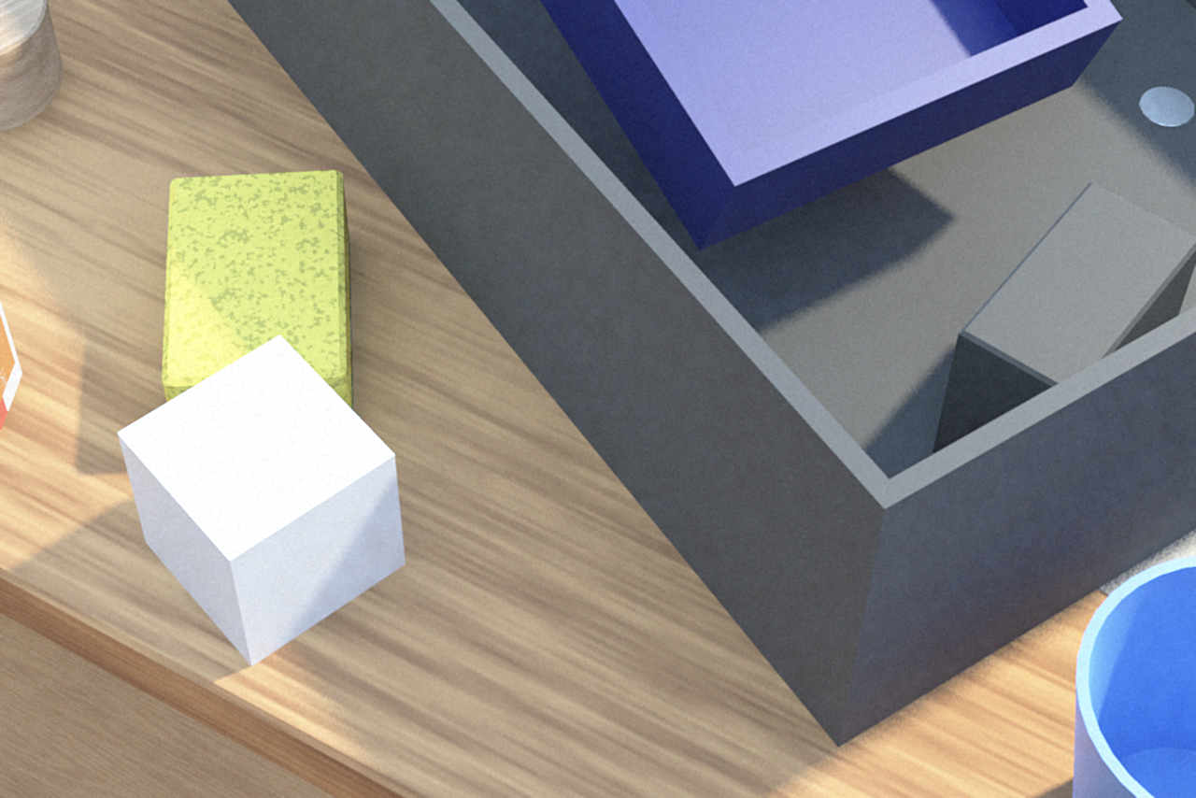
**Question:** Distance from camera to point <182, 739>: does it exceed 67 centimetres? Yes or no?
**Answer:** Yes

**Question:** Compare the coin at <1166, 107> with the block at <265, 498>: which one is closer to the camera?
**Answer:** The block

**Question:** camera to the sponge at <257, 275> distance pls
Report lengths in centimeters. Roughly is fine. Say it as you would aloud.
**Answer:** Seventy-two centimetres

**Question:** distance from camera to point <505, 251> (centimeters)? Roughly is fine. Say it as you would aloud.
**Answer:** Seventy-one centimetres

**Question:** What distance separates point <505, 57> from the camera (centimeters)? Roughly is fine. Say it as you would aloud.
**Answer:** Sixty-six centimetres

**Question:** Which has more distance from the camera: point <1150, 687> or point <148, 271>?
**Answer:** Point <148, 271>

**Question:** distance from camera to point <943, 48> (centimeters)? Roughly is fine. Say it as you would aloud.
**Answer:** Seventy-four centimetres

